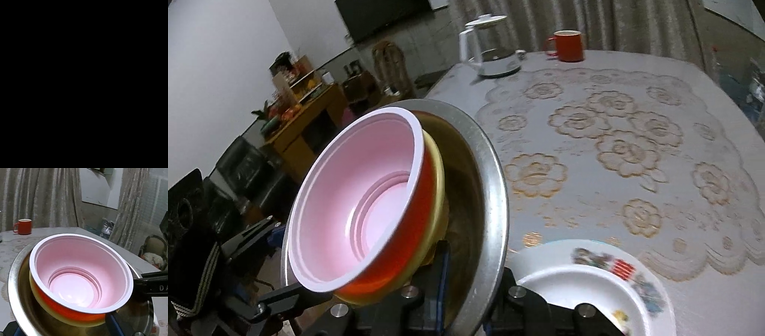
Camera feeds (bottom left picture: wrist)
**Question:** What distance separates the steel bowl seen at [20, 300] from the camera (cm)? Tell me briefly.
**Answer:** Depth: 8.9 cm.

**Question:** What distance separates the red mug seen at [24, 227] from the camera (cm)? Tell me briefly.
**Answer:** Depth: 69.1 cm.

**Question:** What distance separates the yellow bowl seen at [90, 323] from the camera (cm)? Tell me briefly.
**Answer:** Depth: 10.1 cm.

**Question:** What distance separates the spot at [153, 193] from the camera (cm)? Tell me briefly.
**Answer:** Depth: 208.8 cm.

